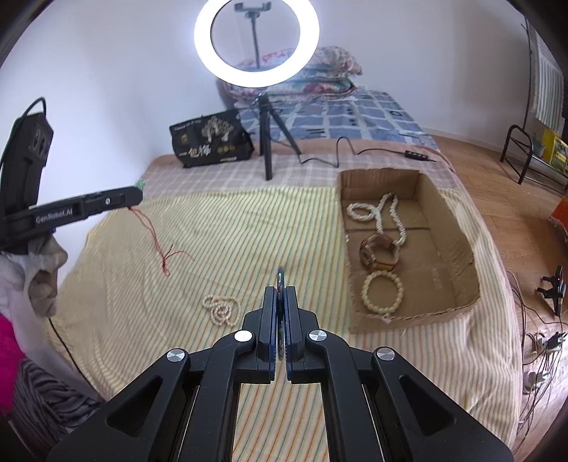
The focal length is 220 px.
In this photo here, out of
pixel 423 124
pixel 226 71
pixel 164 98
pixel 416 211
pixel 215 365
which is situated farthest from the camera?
pixel 423 124

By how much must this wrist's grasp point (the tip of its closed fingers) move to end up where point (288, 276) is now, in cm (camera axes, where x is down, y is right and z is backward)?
(2.1, 1.1, -17.7)

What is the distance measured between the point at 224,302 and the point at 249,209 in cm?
19.5

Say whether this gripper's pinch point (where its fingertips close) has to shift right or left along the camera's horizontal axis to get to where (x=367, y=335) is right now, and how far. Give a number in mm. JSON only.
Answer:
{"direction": "right", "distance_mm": 105}

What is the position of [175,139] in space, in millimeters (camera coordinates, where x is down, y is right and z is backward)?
(-290, -310, -557)

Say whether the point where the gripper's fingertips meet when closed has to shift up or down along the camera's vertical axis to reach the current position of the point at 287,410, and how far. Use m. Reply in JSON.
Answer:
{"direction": "down", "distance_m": 0.154}

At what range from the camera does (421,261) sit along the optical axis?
0.893 ft

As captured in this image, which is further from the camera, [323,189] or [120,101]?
[120,101]

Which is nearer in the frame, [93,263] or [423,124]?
[93,263]

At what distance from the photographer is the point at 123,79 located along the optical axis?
1.462 feet

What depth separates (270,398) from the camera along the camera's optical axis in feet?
0.642

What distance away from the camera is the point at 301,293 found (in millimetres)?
283

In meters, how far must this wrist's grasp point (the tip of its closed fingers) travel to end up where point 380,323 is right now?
0.129

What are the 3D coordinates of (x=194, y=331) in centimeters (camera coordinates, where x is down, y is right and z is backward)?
(13.1, -11.7, -26.5)

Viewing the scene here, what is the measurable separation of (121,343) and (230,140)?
1.750ft

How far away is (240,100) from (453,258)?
1.250 m

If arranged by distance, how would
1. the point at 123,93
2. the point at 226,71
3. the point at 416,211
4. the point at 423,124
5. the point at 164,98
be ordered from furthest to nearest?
the point at 423,124
the point at 164,98
the point at 123,93
the point at 226,71
the point at 416,211

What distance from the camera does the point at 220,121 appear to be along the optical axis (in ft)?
1.673

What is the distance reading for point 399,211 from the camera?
13.48 inches

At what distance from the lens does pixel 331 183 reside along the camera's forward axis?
17.32 inches

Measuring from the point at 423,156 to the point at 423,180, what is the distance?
0.220 meters

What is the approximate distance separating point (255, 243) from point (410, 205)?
0.945ft

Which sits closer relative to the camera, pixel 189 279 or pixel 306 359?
pixel 306 359

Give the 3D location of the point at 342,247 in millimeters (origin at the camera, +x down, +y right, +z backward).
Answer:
(17, 96, -323)

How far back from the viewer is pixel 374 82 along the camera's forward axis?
1190mm

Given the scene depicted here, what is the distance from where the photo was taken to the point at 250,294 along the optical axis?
0.294 metres

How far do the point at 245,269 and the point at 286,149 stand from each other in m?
0.394
